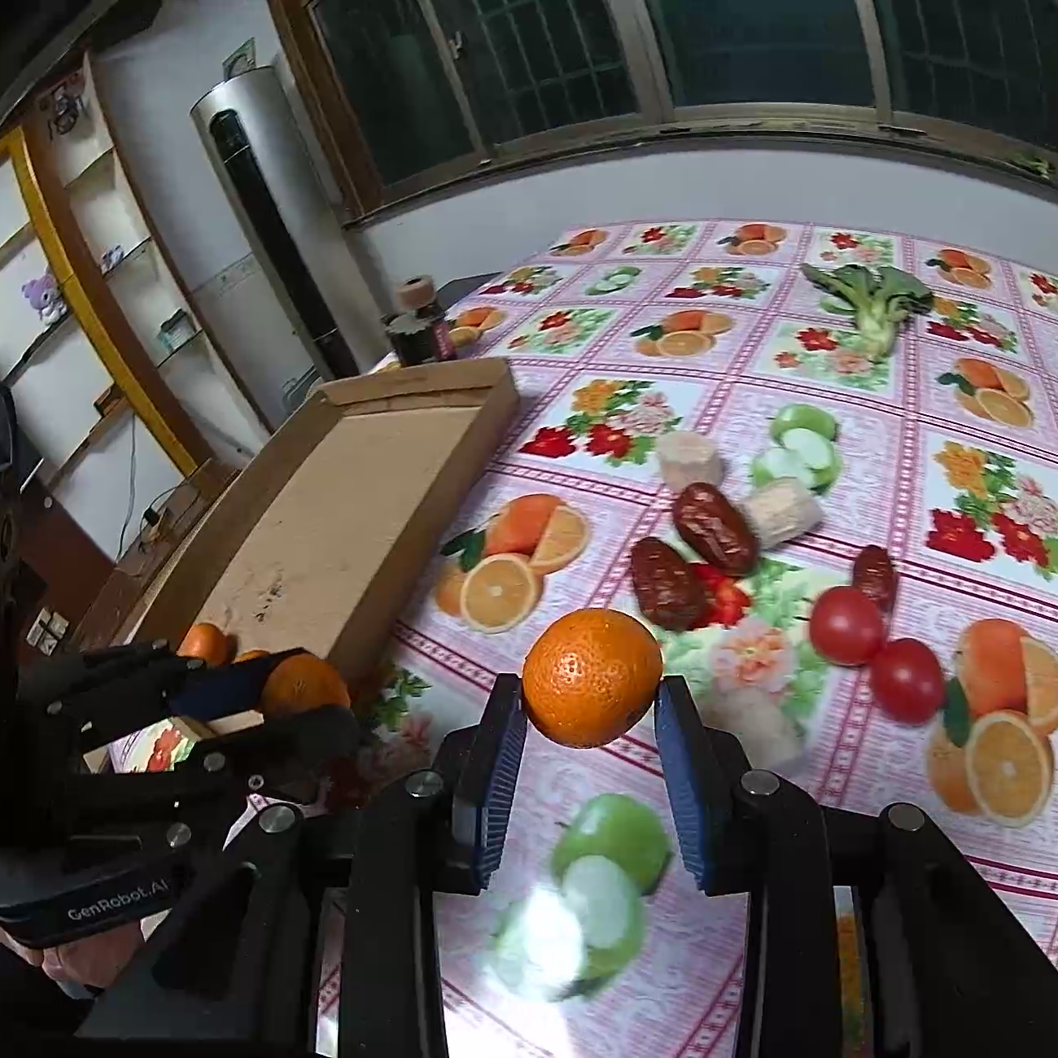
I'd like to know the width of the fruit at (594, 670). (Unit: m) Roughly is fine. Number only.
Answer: 0.04
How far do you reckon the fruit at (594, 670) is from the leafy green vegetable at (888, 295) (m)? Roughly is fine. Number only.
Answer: 0.42
